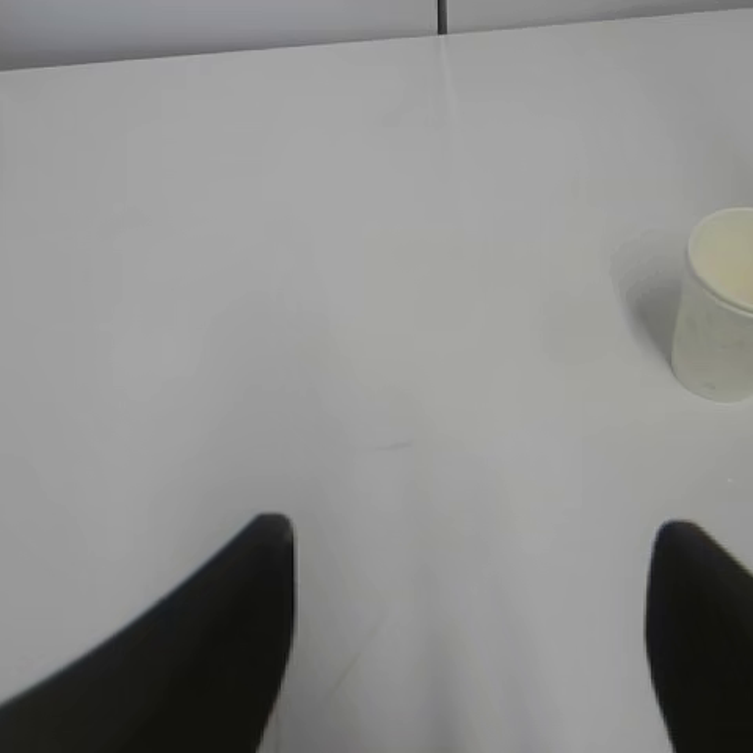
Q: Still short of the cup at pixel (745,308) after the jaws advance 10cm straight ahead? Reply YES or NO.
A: YES.
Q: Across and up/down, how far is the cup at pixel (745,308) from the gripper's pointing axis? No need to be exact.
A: You'd move 12cm to the right and 4cm down.
